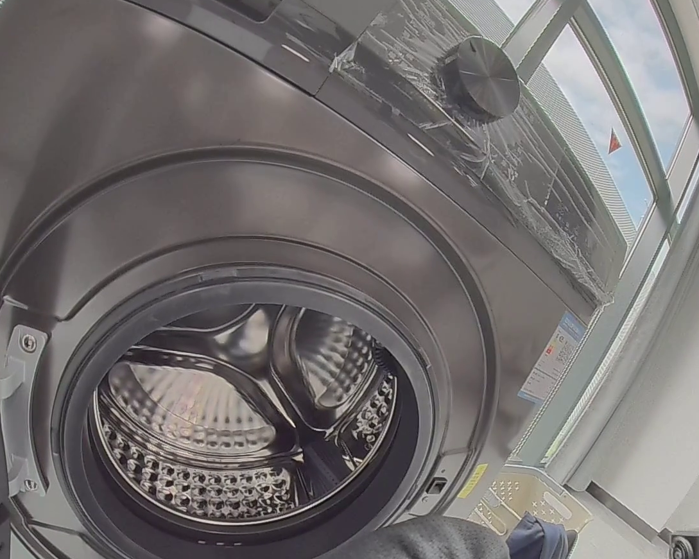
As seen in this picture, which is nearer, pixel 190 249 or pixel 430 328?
pixel 190 249

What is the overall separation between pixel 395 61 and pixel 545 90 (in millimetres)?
1196

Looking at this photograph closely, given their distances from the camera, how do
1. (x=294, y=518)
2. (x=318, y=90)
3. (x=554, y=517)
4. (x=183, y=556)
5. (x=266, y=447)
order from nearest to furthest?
(x=318, y=90) < (x=183, y=556) < (x=294, y=518) < (x=266, y=447) < (x=554, y=517)

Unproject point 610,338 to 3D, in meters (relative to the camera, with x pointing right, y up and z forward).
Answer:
(1.498, -0.279, 1.531)

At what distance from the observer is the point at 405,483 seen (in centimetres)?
29.8

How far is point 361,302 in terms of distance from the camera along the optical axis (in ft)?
0.77

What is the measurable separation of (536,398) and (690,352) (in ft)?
6.73

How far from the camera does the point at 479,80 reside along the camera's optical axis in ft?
0.67

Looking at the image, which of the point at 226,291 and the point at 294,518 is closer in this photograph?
the point at 226,291

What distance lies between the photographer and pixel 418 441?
0.29 m

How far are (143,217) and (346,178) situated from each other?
119mm

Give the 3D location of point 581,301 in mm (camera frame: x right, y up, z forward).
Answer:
(256, -14, 316)

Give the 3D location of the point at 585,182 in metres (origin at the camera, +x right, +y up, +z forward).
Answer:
(0.223, 0.109, 0.279)

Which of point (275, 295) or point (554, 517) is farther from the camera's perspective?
point (554, 517)

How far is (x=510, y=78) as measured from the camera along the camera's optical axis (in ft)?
0.69

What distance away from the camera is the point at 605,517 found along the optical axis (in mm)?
1242

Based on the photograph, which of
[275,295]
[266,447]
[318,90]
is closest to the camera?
[318,90]

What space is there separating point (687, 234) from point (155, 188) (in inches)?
99.02

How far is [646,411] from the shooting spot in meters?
1.40

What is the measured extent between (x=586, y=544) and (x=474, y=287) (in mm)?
1700

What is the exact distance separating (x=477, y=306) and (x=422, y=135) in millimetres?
145

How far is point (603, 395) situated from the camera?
1.52 metres

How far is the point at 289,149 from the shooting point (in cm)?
19.8
